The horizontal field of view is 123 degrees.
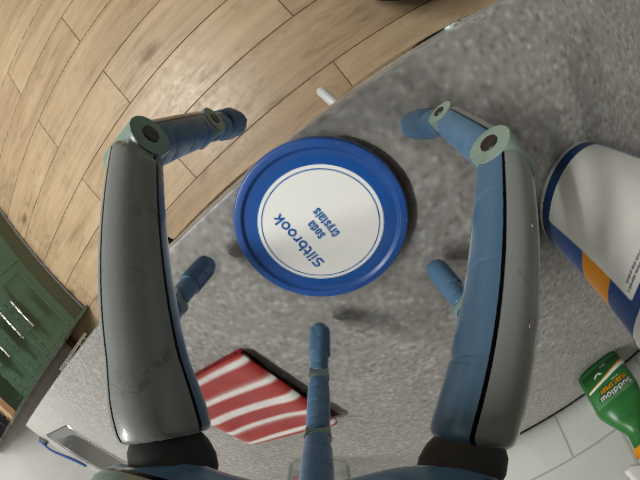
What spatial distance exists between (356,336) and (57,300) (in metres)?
2.034

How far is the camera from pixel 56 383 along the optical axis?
1.132ft

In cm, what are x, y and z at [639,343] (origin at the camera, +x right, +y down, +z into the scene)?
(17.2, 5.6, 8.6)

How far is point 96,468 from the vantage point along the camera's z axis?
2.418 feet

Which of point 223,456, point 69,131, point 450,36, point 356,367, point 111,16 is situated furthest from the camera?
point 69,131

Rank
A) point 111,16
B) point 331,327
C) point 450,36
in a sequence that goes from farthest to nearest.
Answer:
1. point 111,16
2. point 331,327
3. point 450,36

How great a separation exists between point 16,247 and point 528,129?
2.326 meters

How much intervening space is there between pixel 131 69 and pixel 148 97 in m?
0.151

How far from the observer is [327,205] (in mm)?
177

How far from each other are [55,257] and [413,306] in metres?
2.008

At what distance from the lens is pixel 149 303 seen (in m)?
0.042

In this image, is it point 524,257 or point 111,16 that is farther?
point 111,16

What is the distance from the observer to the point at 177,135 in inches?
3.00

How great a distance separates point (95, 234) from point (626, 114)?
1.788 m

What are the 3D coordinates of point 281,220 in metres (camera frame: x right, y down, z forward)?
(-0.024, -0.012, 0.182)

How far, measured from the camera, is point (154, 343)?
3.8 centimetres

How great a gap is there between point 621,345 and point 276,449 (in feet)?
1.914

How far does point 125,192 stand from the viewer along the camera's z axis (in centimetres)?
5.0

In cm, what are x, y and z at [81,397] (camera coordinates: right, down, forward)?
(-42.0, 27.7, 35.3)

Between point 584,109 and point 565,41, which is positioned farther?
point 584,109

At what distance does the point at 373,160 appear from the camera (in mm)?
162

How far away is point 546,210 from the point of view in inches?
6.75

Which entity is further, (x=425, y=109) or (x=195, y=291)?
(x=195, y=291)
